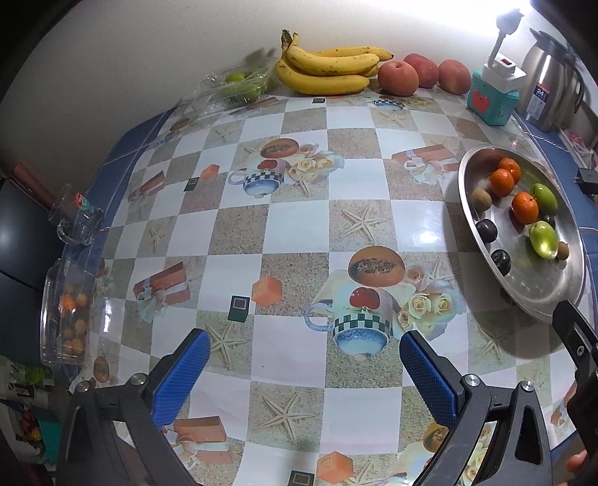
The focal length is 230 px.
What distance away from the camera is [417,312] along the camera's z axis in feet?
0.595

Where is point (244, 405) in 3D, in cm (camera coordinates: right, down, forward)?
(-5.3, 12.8, 17.4)

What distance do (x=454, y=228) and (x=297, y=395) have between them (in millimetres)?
224

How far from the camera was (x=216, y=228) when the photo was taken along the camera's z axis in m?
0.251

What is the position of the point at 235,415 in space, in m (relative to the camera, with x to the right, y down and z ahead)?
(-0.062, 0.140, 0.170)

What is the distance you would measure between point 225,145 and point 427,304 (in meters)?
0.340

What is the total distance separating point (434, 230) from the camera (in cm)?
20.5

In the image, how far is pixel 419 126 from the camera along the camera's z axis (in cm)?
25.8

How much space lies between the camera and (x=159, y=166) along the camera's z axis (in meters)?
0.325

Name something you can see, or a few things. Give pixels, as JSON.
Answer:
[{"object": "round steel plate", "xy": [538, 299]}, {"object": "glass mug", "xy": [77, 217]}]

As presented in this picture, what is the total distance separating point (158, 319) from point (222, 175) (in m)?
0.201

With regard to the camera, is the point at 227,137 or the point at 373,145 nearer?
the point at 373,145

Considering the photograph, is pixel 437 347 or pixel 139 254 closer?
pixel 437 347

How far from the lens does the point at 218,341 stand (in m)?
0.201

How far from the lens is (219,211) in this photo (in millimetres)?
259

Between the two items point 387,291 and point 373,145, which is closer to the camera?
point 387,291

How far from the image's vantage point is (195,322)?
0.696ft

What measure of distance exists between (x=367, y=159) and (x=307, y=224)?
11.4cm
